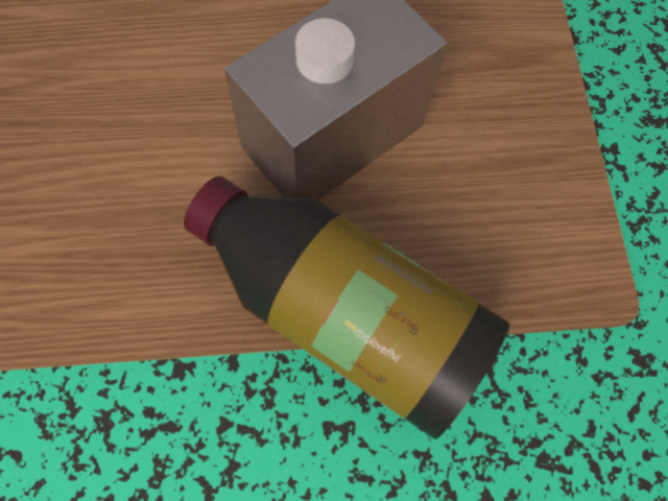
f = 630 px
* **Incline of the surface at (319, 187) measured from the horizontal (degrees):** 90
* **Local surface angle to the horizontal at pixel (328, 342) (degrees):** 57
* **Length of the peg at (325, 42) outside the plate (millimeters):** 11
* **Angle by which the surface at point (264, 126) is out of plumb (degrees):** 0
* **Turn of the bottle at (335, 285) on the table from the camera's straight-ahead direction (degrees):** 60
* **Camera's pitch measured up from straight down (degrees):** 20
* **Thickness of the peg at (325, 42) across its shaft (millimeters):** 25
